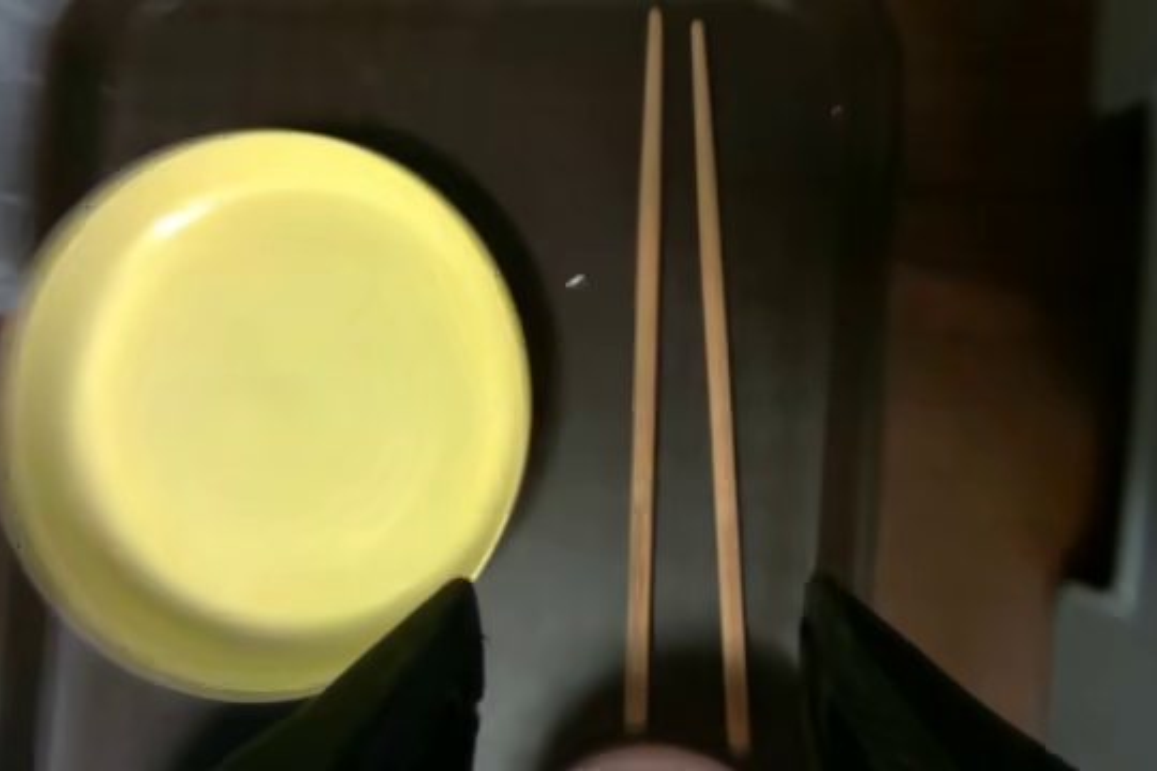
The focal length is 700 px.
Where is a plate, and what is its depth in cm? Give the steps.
Position in the image: (260, 407)
Opposite edges: (27, 571), (480, 242)
Apparent size = √((480 - 27)² + (571 - 242)²) = 560 px
Real size ≈ 19.3 cm
Distance from the camera = focal length · real size / apparent size = 700 · 19.3 / 560 = 24.1 cm
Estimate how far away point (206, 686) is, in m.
0.225
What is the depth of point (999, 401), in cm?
22.8
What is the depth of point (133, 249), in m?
0.245
